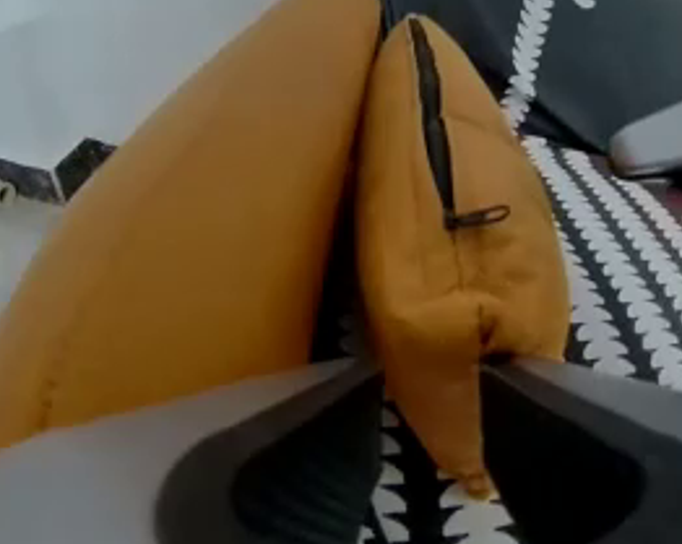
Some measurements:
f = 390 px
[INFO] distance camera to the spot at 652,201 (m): 0.435
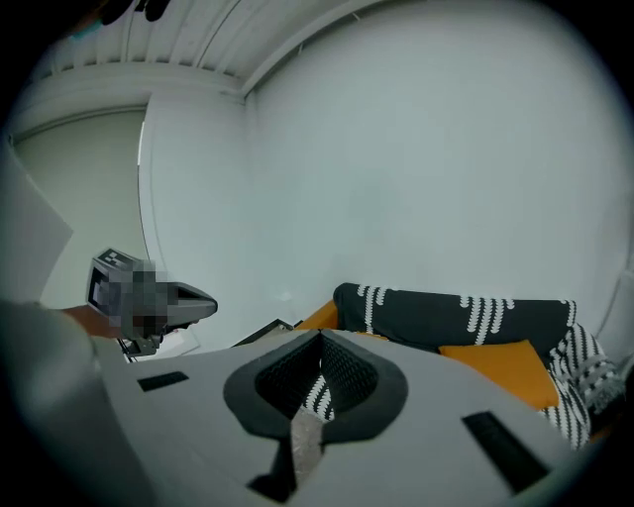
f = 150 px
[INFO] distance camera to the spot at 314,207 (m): 1.004
